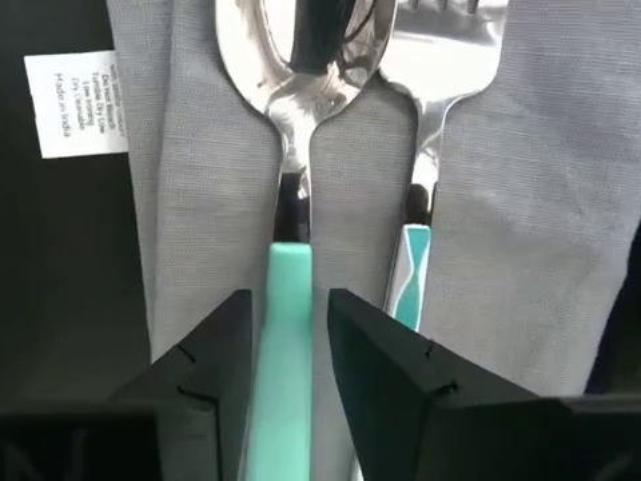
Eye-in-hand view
Operator: If the fork at pixel 434,54 is to end up where the spoon at pixel 295,80 is now, must it go left or right in the camera view?
Robot: Left
Operator: Rotate the picture 270 degrees clockwise. Does the spoon at pixel 295,80 end up above or below the fork at pixel 434,54?
Robot: Below
